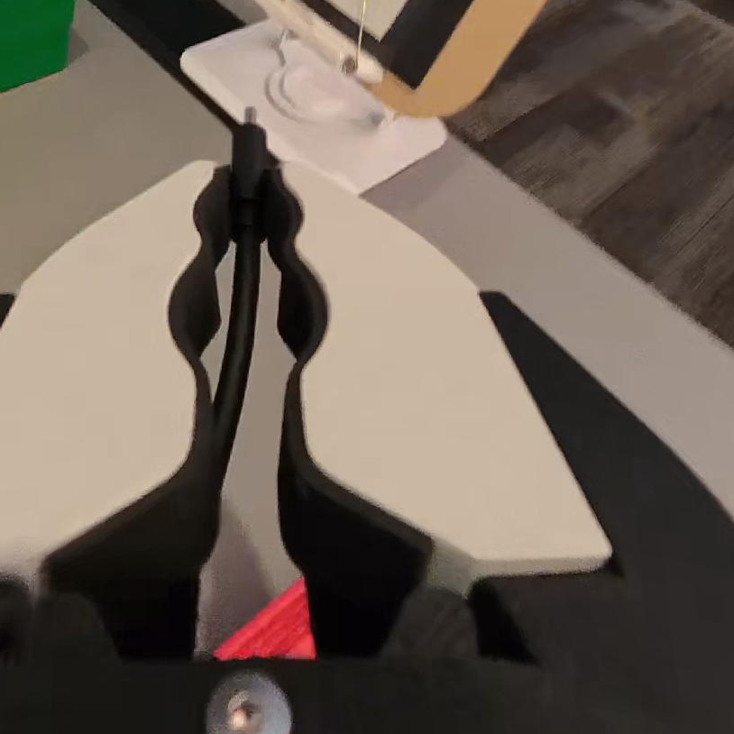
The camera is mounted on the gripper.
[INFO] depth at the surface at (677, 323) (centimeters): 62
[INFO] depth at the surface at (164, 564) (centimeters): 8
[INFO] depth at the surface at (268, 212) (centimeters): 13
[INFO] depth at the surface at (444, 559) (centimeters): 7
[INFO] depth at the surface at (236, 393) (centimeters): 12
